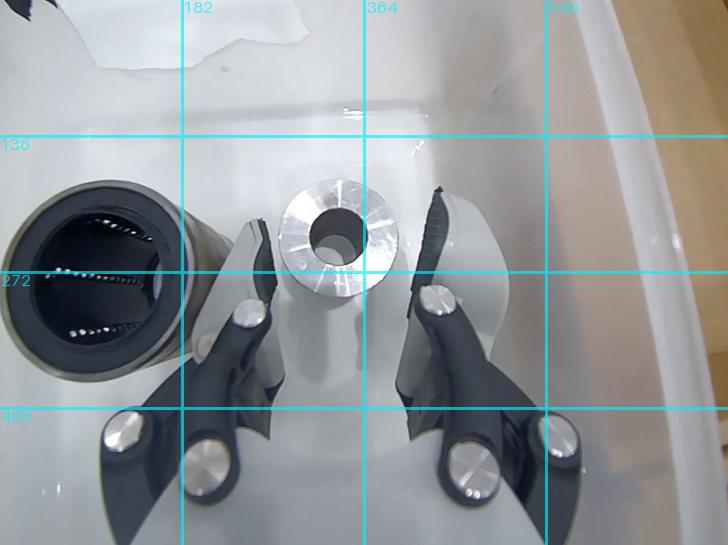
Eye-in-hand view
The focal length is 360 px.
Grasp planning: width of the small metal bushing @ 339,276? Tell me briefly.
3.8 centimetres or so.
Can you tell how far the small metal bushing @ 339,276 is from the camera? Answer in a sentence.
The camera is 11.2 centimetres from the small metal bushing @ 339,276.
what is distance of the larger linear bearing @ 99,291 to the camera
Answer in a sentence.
The larger linear bearing @ 99,291 sits about 11.3 centimetres away.
